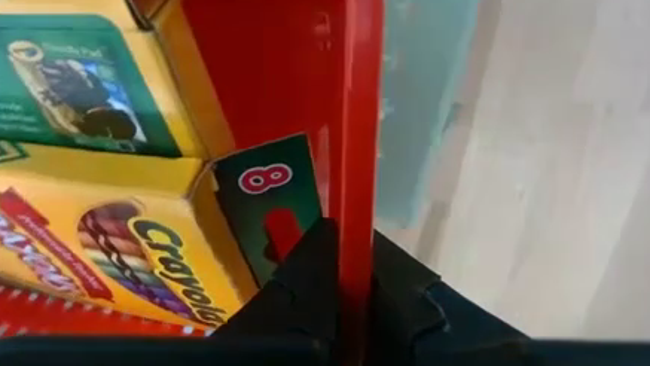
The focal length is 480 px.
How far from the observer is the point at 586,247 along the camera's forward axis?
0.299 meters

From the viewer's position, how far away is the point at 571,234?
0.299 m

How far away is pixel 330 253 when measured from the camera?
0.086 meters

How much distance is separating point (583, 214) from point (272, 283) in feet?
0.890

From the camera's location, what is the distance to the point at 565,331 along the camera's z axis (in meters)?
0.321

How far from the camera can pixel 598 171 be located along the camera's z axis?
282 millimetres

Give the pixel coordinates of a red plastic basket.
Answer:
[350,92]

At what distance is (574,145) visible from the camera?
281mm

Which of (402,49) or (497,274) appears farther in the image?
(497,274)

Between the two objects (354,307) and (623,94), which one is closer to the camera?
(354,307)

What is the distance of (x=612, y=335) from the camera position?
31.2 cm

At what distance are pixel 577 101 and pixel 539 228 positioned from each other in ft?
0.261

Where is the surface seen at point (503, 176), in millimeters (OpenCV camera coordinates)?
(108, -5, 302)

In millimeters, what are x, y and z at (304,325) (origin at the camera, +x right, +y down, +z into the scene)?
(-3, 18, 62)

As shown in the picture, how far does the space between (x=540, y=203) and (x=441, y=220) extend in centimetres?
6.1

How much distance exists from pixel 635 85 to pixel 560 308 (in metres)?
0.143

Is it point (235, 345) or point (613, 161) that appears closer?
point (235, 345)

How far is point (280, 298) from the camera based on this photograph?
68 mm
